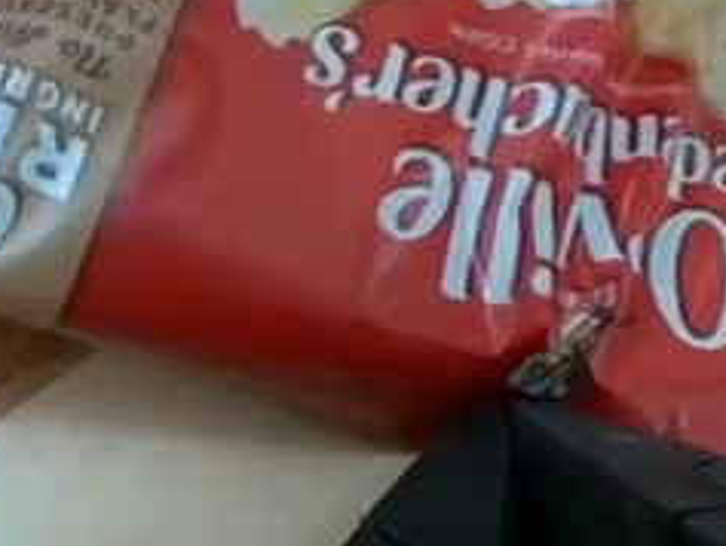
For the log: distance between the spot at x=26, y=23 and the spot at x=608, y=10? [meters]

0.062 m.

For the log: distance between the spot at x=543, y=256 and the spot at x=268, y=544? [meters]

0.042 m.

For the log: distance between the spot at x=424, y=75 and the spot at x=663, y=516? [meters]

0.059 m.

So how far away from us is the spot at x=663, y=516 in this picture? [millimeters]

62 mm.

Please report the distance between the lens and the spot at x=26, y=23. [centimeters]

9.8 cm.

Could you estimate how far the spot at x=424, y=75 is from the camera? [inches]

4.2 in.

